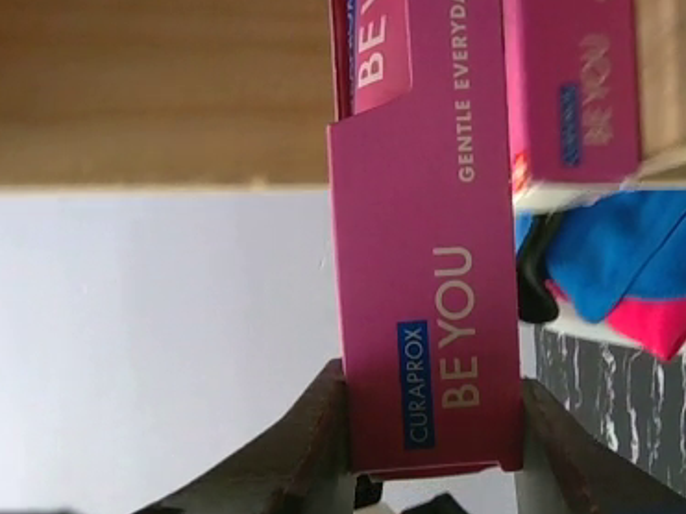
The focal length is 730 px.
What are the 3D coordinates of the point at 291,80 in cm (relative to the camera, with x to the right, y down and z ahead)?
(-1.6, -5.6, 23.8)

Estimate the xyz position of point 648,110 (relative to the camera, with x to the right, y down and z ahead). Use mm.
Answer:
(81, -39, 185)

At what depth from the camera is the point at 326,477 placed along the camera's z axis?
3.44 inches

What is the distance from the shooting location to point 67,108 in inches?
9.21

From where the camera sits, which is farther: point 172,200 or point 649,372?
point 172,200

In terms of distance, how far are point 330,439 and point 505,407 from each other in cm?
3.4

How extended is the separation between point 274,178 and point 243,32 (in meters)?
0.047

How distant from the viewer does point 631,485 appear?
8.0 centimetres

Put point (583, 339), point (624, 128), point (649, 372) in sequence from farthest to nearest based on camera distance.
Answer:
point (583, 339) → point (649, 372) → point (624, 128)

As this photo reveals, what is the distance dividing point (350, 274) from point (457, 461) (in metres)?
0.037

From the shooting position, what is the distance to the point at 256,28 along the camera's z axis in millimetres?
238

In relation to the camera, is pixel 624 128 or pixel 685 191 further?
pixel 685 191

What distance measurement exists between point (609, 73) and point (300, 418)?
0.441ft

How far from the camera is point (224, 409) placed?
0.986 meters

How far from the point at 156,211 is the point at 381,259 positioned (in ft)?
2.939

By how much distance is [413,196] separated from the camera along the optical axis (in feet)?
0.406

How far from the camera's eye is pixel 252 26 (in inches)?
9.36

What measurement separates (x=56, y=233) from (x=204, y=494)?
3.146ft

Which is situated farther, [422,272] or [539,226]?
[539,226]

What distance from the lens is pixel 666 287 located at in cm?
34.2

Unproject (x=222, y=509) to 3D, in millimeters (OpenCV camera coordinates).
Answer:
(-12, 27, 77)

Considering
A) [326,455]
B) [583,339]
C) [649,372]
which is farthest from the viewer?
[583,339]

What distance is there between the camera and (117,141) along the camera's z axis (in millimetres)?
235
